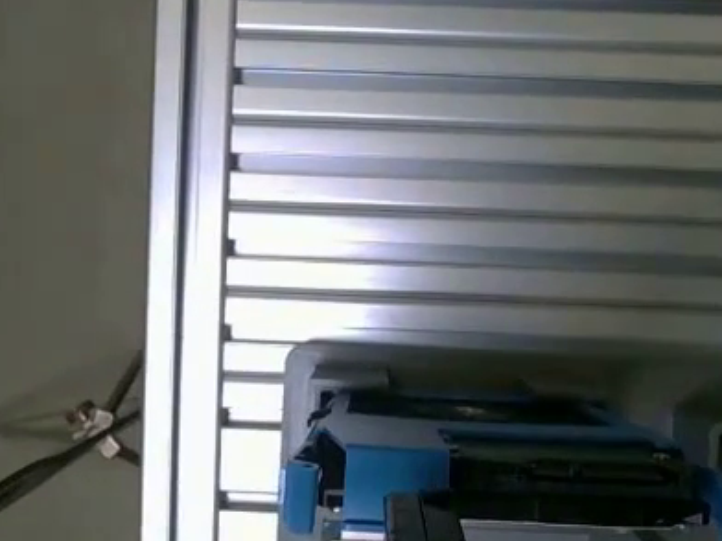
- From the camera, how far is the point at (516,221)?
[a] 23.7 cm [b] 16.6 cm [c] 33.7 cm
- c
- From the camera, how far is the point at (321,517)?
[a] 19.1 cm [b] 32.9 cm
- a
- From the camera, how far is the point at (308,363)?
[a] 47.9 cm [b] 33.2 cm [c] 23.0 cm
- b
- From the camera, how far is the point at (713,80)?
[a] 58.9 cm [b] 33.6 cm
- b
